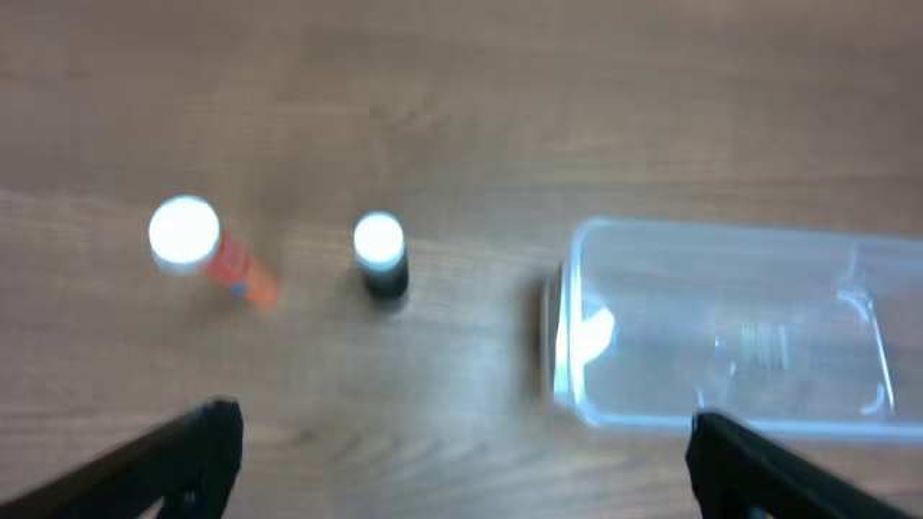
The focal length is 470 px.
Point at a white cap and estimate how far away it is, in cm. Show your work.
Pixel: (183, 231)
Opposite edges: (184, 195), (184, 274)
Size in pixels = 274 − 195 = 79 px
True size ≈ 4.3 cm
Distance = focal length × true size / size in pixels = 470 × 4.3 / 79 = 25.6 cm
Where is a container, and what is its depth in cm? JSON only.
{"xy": [747, 322], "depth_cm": 40.2}
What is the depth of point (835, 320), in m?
0.41
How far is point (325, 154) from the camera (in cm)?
41.3
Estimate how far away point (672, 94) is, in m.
0.47
